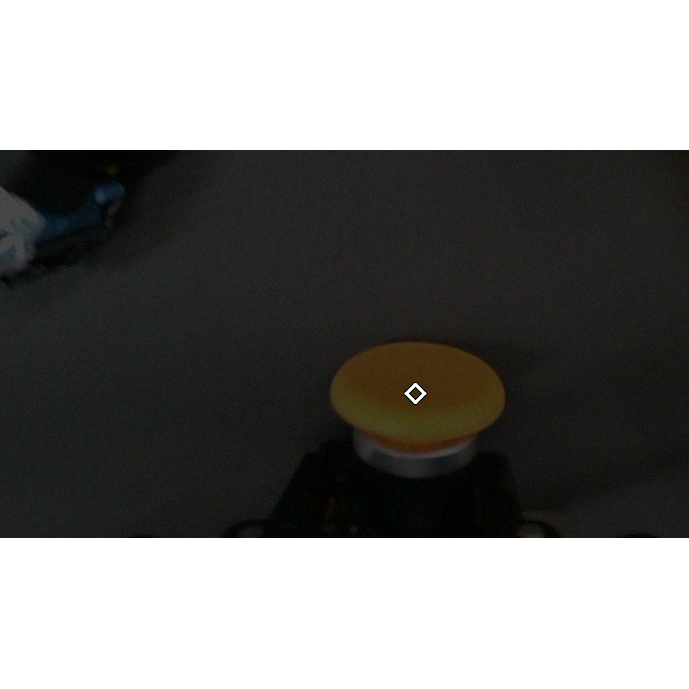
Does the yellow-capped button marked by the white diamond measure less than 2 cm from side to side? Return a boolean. False
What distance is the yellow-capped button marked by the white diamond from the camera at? 13.0 cm.
